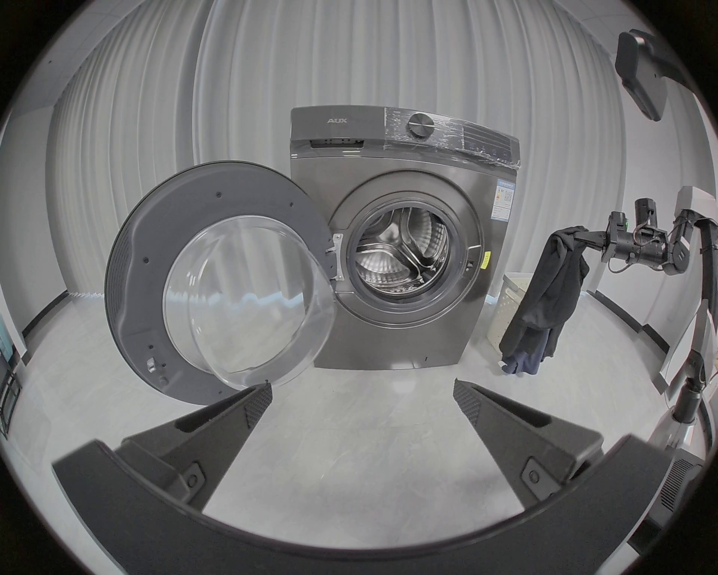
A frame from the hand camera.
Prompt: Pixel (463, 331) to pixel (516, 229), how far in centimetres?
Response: about 86.9 cm

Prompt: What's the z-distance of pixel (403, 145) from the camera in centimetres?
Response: about 36.8 cm

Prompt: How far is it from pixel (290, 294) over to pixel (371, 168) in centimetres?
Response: about 32.6 cm

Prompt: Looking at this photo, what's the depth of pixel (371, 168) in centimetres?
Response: about 39.8 cm

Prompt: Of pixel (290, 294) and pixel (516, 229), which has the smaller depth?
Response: pixel (290, 294)

